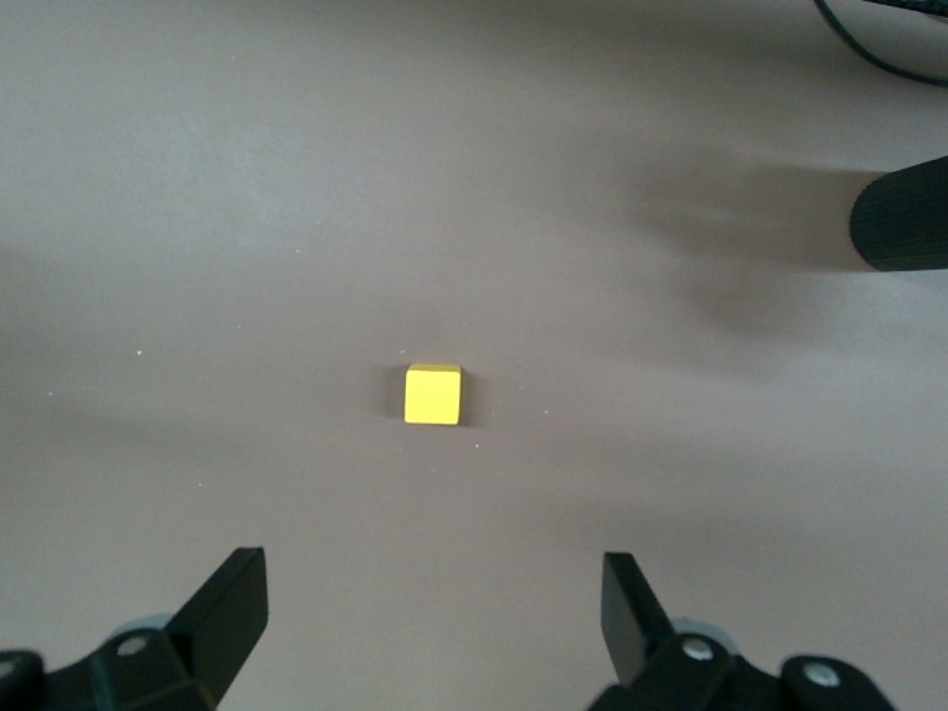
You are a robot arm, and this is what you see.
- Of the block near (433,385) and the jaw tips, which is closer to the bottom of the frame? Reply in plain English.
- The jaw tips are closer to the bottom edge than the block near (433,385).
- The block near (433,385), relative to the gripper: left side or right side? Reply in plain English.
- Left, judging by the image.
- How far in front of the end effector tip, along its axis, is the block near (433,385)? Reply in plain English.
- 36.3 cm forward.
